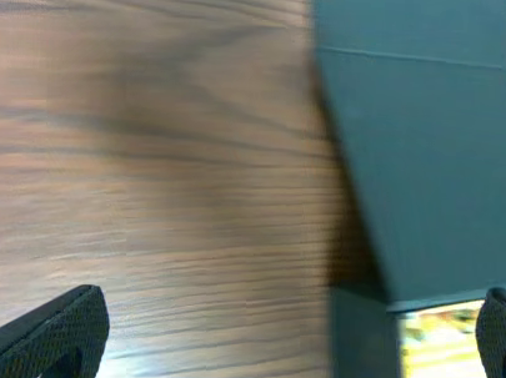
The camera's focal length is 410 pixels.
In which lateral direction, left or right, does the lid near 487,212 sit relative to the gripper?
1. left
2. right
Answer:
2. right
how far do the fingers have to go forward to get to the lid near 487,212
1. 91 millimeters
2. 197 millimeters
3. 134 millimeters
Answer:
3. 134 millimeters
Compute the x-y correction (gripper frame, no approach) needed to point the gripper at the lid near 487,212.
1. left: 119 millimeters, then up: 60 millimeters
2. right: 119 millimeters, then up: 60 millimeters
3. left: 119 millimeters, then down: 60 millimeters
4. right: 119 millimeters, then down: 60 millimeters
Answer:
4. right: 119 millimeters, then down: 60 millimeters
